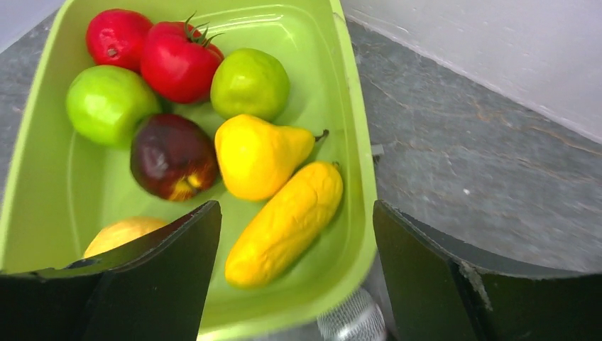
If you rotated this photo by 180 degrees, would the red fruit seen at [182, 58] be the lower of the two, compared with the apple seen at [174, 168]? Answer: yes
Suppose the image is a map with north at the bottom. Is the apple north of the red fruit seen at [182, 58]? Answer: yes
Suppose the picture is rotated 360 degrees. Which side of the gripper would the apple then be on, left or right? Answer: left
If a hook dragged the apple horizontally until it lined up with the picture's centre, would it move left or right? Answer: right
